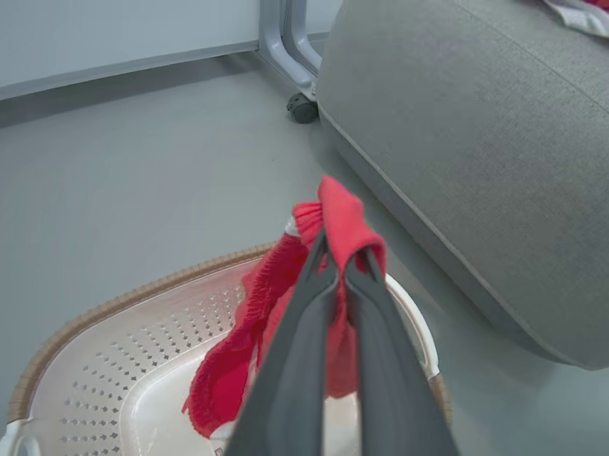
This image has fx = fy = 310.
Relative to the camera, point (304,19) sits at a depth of 649 millimetres.
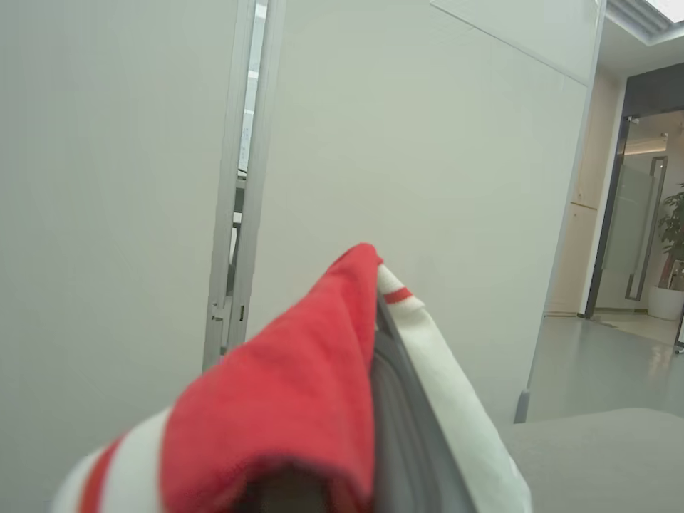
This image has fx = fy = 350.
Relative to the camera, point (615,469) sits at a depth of 541 millimetres.
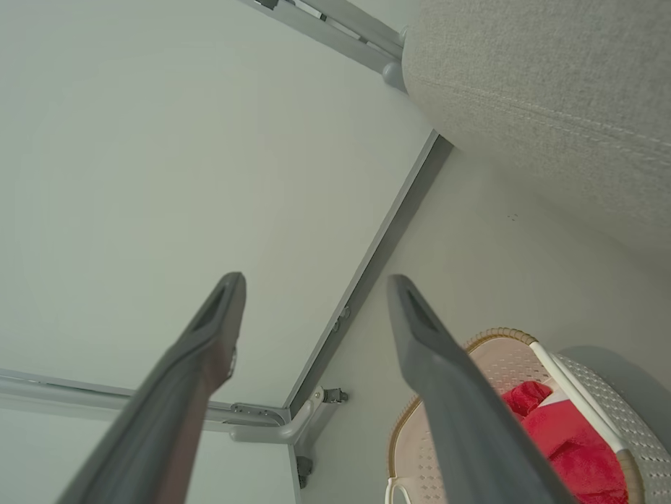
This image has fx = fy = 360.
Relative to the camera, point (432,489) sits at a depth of 492 millimetres.
